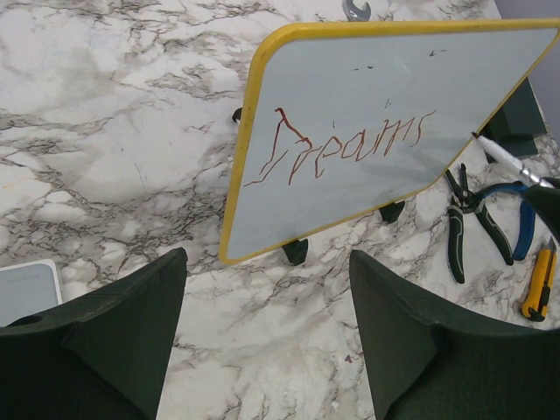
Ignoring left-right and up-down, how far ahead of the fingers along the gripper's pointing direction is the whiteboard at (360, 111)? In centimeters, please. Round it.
12 cm.
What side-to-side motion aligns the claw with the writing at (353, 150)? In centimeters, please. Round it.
6 cm to the right.
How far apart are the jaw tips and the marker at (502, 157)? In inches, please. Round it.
8 in.
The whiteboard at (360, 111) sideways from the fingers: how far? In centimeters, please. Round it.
6 cm to the right.
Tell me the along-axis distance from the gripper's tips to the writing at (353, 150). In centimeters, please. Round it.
13 cm.
